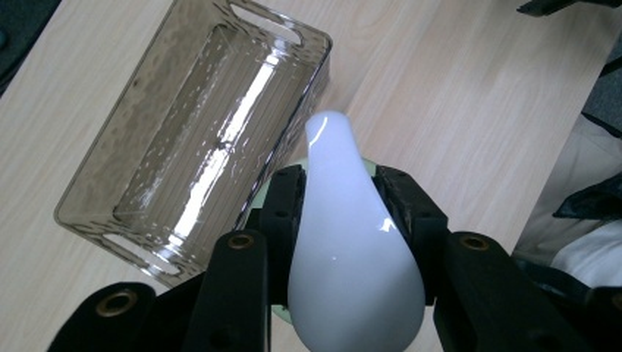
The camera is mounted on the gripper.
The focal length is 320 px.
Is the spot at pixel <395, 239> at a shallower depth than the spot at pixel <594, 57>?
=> yes
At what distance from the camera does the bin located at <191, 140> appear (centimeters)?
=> 36 cm
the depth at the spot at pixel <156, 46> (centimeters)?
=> 30 cm
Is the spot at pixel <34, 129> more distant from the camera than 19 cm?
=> yes
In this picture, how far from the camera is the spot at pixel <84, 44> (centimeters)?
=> 39 cm
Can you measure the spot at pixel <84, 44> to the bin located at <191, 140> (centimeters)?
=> 19 cm
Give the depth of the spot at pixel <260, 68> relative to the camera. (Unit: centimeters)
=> 37 cm
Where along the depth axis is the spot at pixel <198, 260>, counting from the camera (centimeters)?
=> 35 cm
